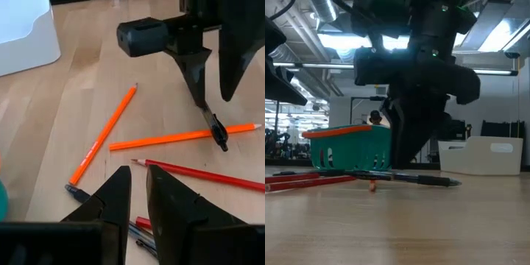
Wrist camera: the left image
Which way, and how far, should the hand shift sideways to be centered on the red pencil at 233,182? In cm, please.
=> 9.6 centimeters to the right
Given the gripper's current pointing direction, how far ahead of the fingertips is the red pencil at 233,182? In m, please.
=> 0.094 meters
